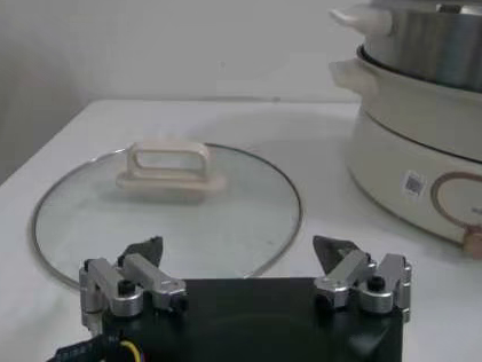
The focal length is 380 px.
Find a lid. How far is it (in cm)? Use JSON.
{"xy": [197, 194], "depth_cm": 42.7}
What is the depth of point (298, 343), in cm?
12.9
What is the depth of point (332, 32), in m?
0.66
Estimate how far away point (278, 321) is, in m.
0.14
